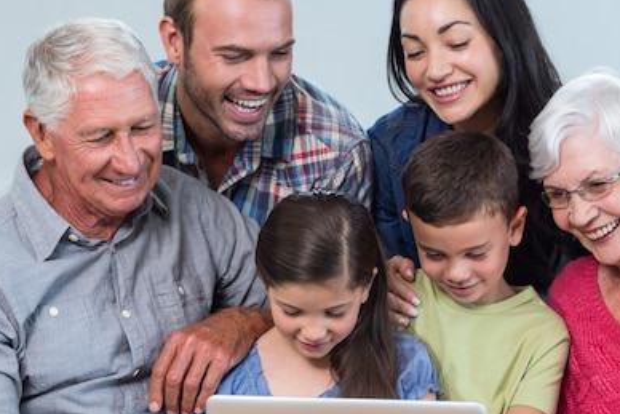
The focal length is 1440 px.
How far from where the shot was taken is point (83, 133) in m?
2.25

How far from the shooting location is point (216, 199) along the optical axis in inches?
101

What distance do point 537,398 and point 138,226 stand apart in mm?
722

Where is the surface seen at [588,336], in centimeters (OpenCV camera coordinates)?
(46, 21, 235)

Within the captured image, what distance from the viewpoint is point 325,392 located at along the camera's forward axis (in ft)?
7.53

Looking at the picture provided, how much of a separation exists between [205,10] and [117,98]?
0.51 metres

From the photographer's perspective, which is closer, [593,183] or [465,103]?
[593,183]

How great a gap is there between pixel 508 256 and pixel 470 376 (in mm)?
340

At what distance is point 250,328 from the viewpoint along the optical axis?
2.36 metres

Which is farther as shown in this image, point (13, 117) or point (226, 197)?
point (13, 117)

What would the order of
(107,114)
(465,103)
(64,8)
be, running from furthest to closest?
1. (64,8)
2. (465,103)
3. (107,114)

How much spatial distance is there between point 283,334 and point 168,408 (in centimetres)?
22

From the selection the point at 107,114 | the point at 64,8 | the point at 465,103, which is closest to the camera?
the point at 107,114

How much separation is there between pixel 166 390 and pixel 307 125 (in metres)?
0.75

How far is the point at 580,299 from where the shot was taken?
240 cm

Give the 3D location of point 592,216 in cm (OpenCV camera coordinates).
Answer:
(45, 2, 227)

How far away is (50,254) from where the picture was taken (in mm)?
2312

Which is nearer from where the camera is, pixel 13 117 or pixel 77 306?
pixel 77 306

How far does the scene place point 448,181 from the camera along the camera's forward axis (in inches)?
91.3

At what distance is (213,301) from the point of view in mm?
2547

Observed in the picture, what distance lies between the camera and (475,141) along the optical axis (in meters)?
2.41

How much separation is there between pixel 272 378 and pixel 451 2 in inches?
31.4

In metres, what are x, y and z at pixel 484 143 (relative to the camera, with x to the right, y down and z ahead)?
(0.29, -0.11, 2.41)
